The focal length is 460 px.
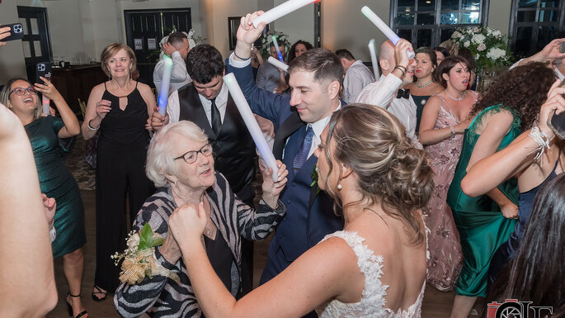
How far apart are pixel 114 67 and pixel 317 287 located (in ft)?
8.84

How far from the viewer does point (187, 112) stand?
9.78 feet

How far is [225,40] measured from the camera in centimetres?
1437

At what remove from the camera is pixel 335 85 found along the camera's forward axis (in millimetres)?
2212

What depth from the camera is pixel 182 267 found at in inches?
71.0

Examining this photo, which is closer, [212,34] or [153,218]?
[153,218]

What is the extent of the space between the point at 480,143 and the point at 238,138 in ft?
4.67

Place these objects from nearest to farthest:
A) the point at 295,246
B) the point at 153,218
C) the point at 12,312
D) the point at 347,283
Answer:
the point at 12,312, the point at 347,283, the point at 153,218, the point at 295,246

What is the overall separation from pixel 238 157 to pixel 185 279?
1296mm

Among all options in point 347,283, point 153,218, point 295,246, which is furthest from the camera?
point 295,246

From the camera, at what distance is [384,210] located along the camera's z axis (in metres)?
1.37

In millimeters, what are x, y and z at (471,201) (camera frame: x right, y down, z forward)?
(1047, 238, 2584)

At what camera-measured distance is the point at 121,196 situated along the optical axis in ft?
10.9

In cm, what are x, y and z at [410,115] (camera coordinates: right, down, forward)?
(91, -31, 333)

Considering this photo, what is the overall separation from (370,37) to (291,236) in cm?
1228

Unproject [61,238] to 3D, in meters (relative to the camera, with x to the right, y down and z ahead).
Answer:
(-1.43, 0.51, 2.94)

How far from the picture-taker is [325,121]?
7.29ft

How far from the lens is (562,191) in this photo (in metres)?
1.04

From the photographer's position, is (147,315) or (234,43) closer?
(147,315)

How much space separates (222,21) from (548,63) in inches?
485

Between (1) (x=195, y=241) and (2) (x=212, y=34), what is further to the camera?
(2) (x=212, y=34)

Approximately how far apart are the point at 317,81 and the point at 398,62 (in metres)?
0.45

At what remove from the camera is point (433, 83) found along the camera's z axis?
13.8 feet
